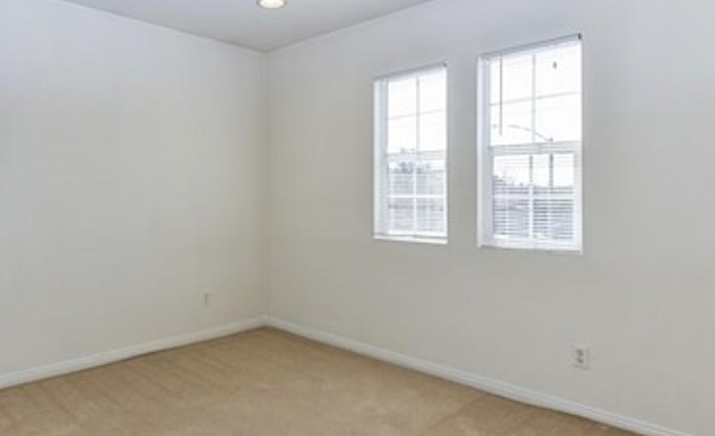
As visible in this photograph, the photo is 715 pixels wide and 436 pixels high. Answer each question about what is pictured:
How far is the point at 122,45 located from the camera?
3.61m

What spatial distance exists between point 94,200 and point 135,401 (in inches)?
55.5

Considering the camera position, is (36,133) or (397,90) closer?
(36,133)

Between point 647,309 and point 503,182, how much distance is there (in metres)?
1.00

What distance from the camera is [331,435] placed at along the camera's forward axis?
272 cm

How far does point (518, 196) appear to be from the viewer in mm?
3437

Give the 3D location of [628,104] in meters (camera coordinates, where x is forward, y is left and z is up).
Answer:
(3.04, -1.31, 0.56)

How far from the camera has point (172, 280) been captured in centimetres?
399

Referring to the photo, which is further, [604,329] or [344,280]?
[344,280]

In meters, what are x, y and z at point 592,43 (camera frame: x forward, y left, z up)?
(3.14, -1.18, 0.91)

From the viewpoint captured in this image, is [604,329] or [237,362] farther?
[237,362]

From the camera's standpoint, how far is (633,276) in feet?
9.96

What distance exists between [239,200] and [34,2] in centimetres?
213

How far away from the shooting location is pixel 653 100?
2975 millimetres

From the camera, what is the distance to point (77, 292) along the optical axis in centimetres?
334

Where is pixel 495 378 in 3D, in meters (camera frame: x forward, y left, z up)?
(3.47, -0.79, -0.97)

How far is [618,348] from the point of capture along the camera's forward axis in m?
3.08

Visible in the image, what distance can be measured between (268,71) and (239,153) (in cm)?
80

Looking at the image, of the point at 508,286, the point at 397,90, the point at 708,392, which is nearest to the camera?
the point at 708,392

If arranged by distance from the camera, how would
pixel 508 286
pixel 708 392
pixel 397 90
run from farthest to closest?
pixel 397 90 > pixel 508 286 > pixel 708 392

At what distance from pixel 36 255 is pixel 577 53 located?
11.1 feet

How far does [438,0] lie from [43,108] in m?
2.64

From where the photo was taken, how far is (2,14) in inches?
116
